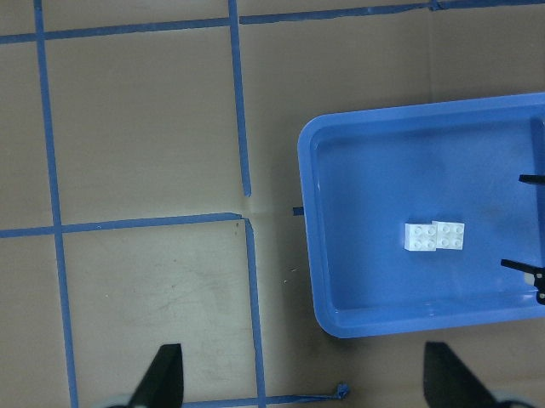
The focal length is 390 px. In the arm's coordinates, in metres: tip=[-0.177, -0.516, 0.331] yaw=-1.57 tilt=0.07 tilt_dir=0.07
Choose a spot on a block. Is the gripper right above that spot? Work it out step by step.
Block: pixel (421, 235)
Spot straight below the gripper: (286, 240)
Offset right in the picture ≈ 0.162 m
Offset up in the picture ≈ 0.007 m
Picture right, in the arm's axes = (cos(yaw), sin(yaw)) = (cos(-1.57), sin(-1.57)) = (0.001, -1.000)
Picture up, in the arm's axes = (-sin(yaw), cos(yaw)) = (1.000, 0.001)
Move = offset right × picture right + offset up × picture up = 0.162 × (0.001, -1.000) + 0.007 × (1.000, 0.001) = (0.007, -0.162) m
Goal = tip + move = (-0.177, -0.516) + (0.007, -0.162) = (-0.170, -0.678) m
Distance to move = √(0.007² + (-0.162)²) = 0.162 m
Lined up (within 0.02 m)? 0.162 ≥ 0.02, so no
